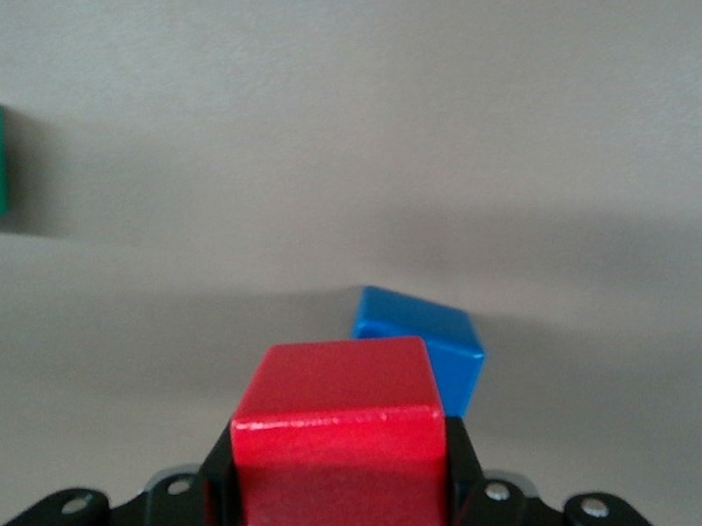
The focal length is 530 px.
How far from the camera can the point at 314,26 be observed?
22.2 centimetres

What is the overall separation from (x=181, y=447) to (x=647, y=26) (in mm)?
289

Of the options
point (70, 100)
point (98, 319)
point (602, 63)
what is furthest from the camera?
point (98, 319)

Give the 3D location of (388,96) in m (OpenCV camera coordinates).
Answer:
(0.016, -0.072, 0.225)

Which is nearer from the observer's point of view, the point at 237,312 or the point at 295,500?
the point at 295,500

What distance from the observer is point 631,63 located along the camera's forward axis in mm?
214

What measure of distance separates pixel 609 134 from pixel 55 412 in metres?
0.293

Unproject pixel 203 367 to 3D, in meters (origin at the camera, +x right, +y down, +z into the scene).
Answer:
(-0.070, 0.050, 0.261)

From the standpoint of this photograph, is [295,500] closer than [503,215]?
Yes

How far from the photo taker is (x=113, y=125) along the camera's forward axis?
9.38 inches

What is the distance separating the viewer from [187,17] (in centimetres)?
22.5

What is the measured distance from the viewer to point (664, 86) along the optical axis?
214 mm

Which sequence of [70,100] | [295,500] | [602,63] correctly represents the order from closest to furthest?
[295,500], [602,63], [70,100]

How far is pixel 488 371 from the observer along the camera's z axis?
0.250 m

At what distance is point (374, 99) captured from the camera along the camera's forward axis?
22.6cm

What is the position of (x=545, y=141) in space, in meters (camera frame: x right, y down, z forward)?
(0.084, -0.053, 0.224)

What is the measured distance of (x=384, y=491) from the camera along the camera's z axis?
12.9cm

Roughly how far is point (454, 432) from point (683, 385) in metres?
0.167

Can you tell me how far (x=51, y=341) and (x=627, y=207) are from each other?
27.6cm

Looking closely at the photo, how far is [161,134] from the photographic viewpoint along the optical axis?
238 millimetres

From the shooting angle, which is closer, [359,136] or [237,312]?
[359,136]

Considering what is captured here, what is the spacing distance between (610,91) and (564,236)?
6.5 centimetres

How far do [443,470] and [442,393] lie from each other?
0.075 m
